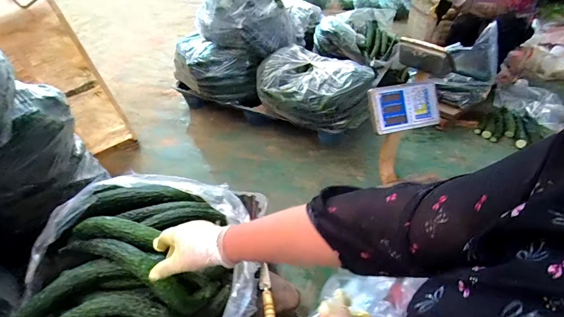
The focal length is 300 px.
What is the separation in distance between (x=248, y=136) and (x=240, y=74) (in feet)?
0.980

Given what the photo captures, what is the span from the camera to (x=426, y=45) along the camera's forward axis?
1.275m

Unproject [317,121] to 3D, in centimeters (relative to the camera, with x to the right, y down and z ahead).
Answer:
(15.0, -15.3, 126.5)

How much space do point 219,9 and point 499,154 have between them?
142.7 cm

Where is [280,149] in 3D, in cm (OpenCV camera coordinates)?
(-0.4, -4.5, 146.9)

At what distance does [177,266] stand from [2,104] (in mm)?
551

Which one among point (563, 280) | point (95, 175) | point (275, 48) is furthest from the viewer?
point (275, 48)

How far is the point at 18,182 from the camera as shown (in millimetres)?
695

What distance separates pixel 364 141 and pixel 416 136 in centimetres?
32.6

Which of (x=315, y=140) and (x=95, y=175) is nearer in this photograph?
(x=95, y=175)

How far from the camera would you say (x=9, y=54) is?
1046 millimetres

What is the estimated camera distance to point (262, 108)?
1.441 metres

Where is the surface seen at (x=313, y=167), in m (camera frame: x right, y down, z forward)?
(0.126, 0.035, 1.214)

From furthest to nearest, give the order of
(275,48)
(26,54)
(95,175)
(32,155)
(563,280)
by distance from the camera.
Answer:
(275,48), (26,54), (95,175), (32,155), (563,280)

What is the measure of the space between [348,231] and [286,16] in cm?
132.5

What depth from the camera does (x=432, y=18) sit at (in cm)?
194.1

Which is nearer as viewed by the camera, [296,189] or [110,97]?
[296,189]

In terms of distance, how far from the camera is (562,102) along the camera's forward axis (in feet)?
5.231

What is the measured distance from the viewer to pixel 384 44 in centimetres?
190.5

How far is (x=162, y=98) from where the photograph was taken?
6.324 feet

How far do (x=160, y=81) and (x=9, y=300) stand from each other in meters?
1.648

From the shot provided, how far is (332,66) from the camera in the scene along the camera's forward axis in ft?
4.134
